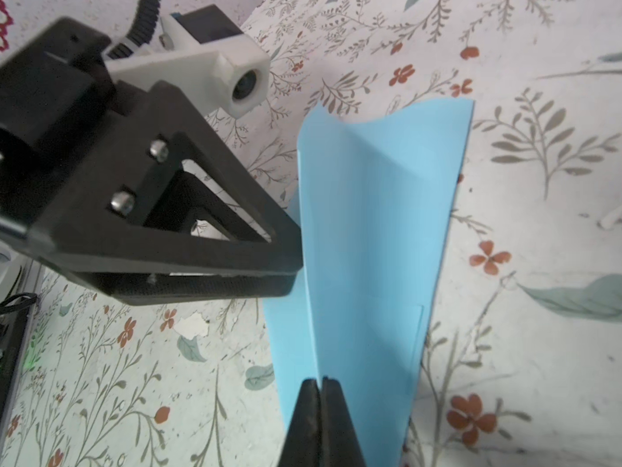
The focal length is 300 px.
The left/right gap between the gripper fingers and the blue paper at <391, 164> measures 1.4in to the right.
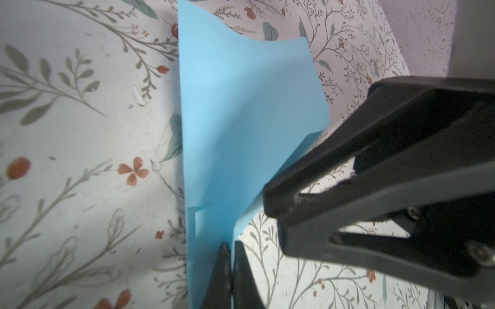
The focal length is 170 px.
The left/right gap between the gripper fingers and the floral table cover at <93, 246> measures 2.3in to the left.
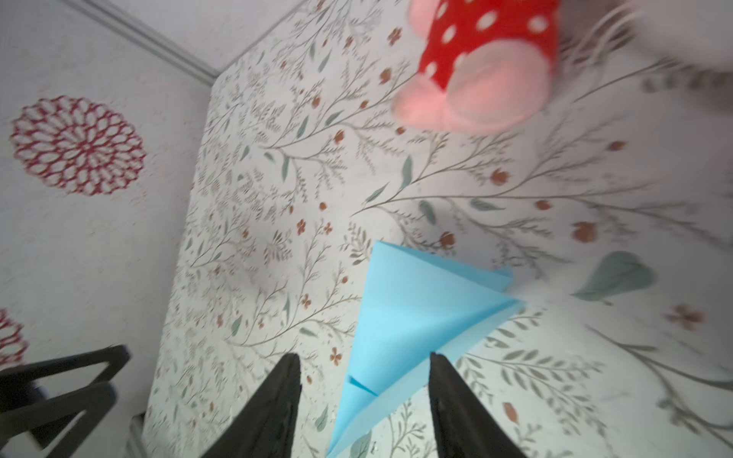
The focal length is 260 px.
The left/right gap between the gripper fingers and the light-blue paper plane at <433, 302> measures 1.6in to the right.
